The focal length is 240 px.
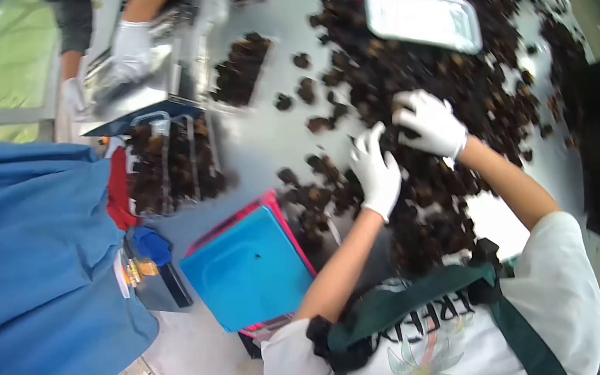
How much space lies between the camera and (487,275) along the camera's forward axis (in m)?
0.19

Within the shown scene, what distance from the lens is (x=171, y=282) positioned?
66.2 cm

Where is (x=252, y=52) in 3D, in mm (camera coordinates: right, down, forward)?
(-114, -324, 495)

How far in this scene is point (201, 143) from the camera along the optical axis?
532 millimetres

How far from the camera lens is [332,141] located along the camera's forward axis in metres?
0.51

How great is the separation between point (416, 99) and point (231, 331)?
0.65 metres

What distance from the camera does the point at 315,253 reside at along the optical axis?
524 millimetres

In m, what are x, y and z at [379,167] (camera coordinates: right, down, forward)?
(0.133, -0.034, 0.384)

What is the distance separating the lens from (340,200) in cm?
51.4

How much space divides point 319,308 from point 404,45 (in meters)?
0.51

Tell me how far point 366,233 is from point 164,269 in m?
0.66

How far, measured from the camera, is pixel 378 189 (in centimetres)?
38.5

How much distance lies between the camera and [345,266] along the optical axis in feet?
1.15

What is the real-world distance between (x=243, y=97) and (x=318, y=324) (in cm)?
48.6

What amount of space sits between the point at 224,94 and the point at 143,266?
63.4 cm

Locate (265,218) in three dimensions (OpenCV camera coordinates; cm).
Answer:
(-6.5, 5.8, 44.2)

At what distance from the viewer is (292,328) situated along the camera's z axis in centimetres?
29.9
